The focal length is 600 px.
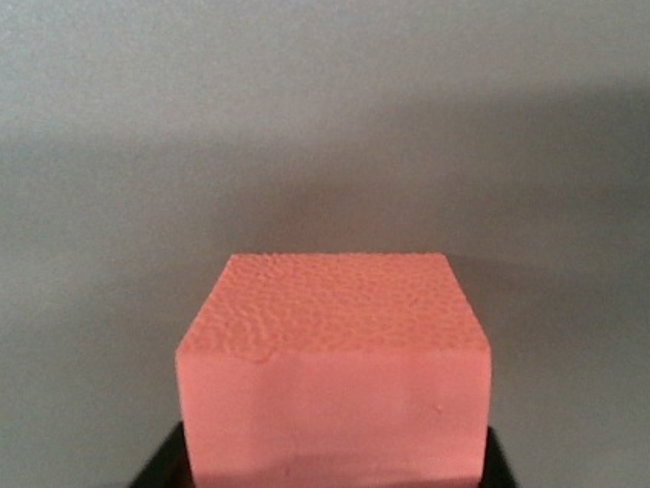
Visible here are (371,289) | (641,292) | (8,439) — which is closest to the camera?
(371,289)

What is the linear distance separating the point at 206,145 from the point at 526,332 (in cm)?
10.0

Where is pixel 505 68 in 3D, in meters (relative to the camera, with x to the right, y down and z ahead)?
(0.043, -0.042, 0.139)

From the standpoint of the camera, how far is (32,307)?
16.9cm

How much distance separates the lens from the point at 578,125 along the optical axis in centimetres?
14.4

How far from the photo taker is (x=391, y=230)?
6.07 inches

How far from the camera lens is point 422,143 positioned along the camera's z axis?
14.6 cm

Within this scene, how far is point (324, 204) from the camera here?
0.500 feet

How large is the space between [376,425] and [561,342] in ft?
0.246

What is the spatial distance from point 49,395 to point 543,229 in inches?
5.82

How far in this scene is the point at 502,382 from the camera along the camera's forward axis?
0.168 m

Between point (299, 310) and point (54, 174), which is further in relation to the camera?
point (54, 174)

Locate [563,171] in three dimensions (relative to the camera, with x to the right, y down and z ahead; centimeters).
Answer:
(6.1, -1.9, 14.8)

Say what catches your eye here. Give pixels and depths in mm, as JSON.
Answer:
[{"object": "orange block", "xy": [334, 404], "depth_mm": 114}]

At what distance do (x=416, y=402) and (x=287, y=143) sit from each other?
7.0 cm

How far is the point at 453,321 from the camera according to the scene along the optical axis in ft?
0.399

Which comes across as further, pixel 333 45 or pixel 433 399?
pixel 333 45

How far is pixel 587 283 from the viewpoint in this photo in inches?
6.19
